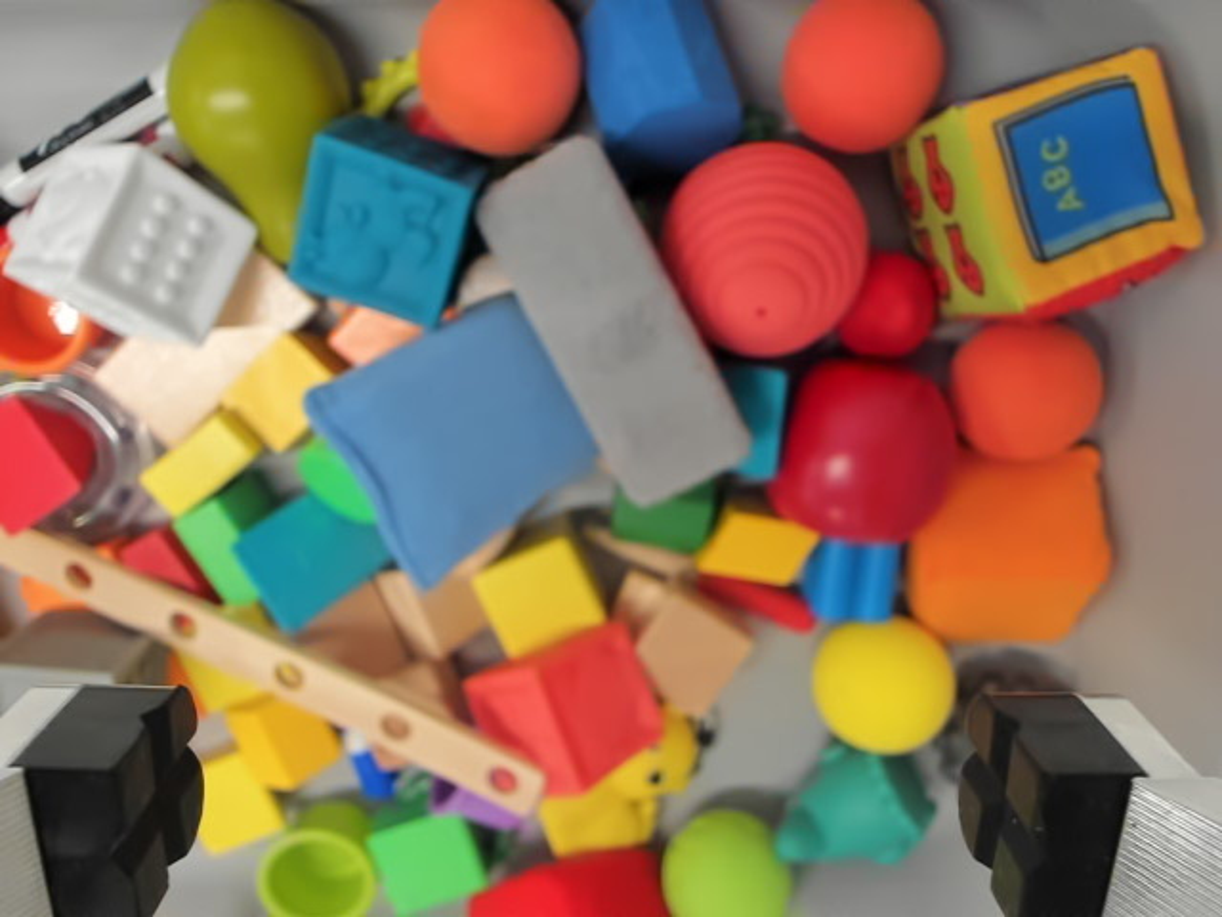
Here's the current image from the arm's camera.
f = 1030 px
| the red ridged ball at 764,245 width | 0.067 meters |
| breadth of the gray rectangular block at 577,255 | 0.049 meters |
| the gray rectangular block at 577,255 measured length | 0.121 meters |
